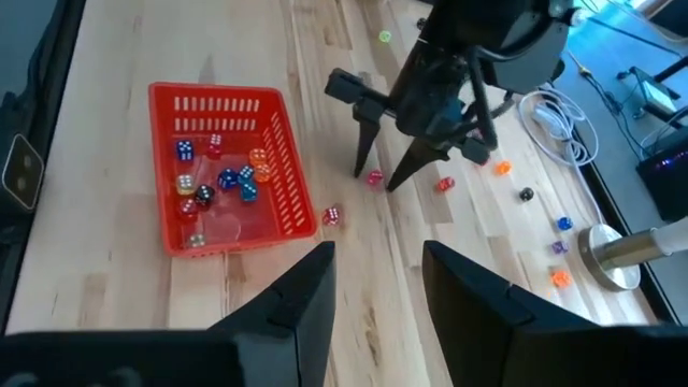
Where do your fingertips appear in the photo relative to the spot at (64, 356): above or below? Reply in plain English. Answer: In the photo, the fingertips are above the spot at (64, 356).
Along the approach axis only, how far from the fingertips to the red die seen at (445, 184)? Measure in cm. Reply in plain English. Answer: The gripper's remaining advance to be level with the red die seen at (445, 184) is 32.5 cm.
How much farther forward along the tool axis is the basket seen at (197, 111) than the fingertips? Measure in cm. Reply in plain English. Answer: Projected onto the approach axis, the distance from the fingertips to the basket seen at (197, 111) comes to 23.3 cm.
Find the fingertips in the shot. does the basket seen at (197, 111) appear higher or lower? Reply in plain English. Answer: The basket seen at (197, 111) is higher in the shot.
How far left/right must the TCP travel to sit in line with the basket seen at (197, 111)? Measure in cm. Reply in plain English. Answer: The lateral move that lines the hand up with the basket seen at (197, 111) is 15.5 cm left.
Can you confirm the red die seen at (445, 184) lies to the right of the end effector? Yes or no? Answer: yes
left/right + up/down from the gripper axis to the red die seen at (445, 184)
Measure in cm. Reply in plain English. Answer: The in-plane displacement from the gripper axis to the red die seen at (445, 184) amounts to 10.9 cm right and 9.0 cm down.
